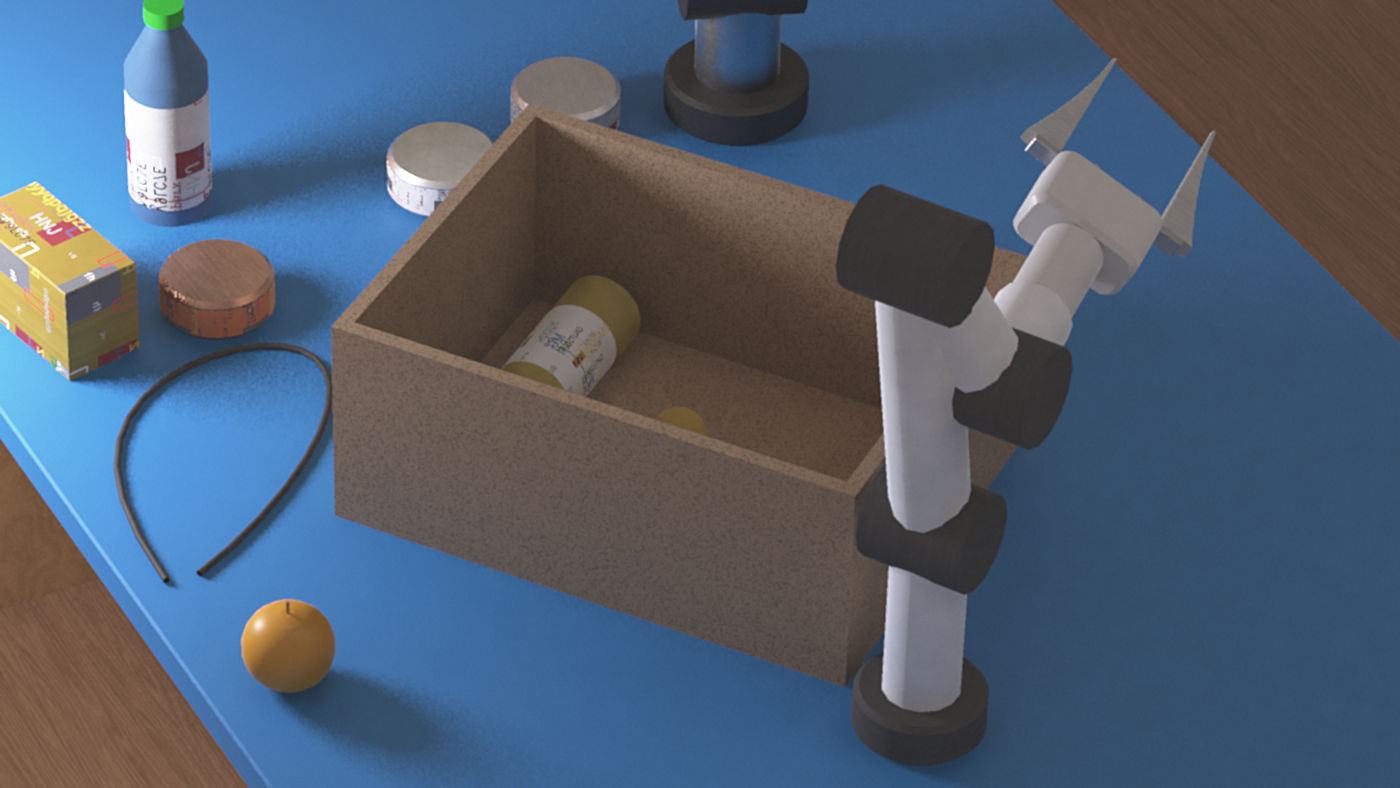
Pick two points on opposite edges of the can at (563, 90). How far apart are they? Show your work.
True size ≈ 8.4 cm
Opposite edges: (511, 87), (620, 95)
Size in pixels = sqrt((620 - 511)^2 + (95 - 87)^2) = 109 px
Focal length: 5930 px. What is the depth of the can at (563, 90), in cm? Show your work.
Depth = focal length * true size / size in pixels = 5930 * 8.4 / 109 = 457.0 cm
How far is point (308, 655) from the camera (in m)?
4.033
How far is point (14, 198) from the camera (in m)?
4.370
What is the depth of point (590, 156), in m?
4.312
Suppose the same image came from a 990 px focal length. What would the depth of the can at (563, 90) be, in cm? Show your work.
Depth = focal length * true size / size in pixels = 990 * 8.4 / 109 = 76.3 cm
